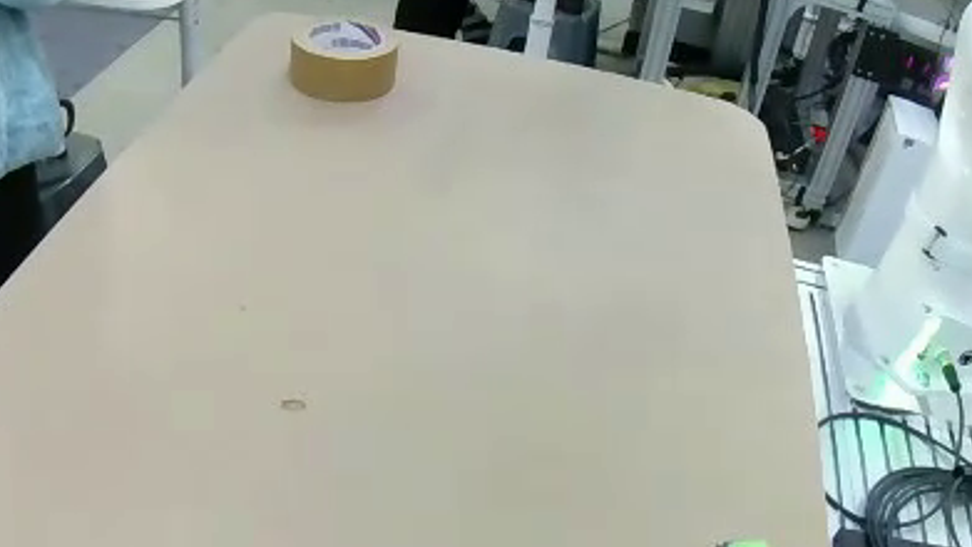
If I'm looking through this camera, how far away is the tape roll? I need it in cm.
81.7 cm

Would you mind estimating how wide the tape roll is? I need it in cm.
10.6 cm

